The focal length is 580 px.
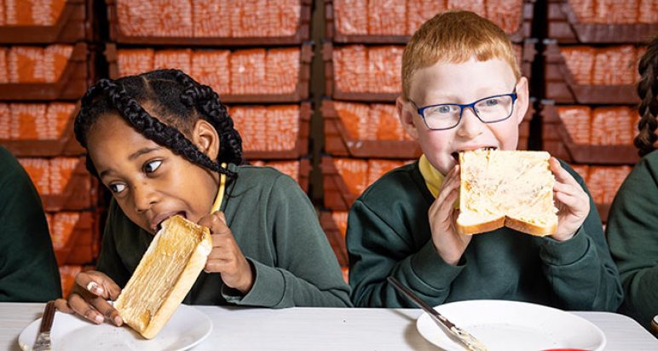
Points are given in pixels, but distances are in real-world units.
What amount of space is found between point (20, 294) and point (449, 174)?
109 centimetres

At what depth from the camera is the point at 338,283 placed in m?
1.27

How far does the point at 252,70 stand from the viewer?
9.47 ft

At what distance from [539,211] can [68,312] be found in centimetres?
86

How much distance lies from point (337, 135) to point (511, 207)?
1889mm

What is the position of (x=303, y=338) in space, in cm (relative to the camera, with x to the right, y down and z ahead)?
(-4, 26, 92)

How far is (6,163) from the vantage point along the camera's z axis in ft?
4.99

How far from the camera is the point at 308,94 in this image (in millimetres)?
2938

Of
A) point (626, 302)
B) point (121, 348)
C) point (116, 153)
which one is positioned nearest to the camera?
point (121, 348)

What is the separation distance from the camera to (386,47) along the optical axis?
2.83m

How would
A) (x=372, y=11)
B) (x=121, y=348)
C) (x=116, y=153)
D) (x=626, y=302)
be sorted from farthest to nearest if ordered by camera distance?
1. (x=372, y=11)
2. (x=626, y=302)
3. (x=116, y=153)
4. (x=121, y=348)

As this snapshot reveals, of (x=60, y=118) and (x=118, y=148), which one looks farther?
(x=60, y=118)

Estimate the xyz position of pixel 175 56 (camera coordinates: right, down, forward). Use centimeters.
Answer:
(-76, -59, 289)

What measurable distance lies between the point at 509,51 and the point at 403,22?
5.22 feet

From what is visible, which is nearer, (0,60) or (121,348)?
(121,348)

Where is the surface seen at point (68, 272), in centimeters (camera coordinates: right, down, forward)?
(-135, 50, 304)

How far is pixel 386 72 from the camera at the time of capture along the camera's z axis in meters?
2.84

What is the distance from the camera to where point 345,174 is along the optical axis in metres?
2.97

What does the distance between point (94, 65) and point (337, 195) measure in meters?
1.40

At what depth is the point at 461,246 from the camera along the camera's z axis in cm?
117

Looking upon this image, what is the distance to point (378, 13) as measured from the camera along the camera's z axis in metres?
2.79

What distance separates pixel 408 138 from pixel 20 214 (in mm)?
1851

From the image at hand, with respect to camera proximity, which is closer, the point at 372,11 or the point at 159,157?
the point at 159,157
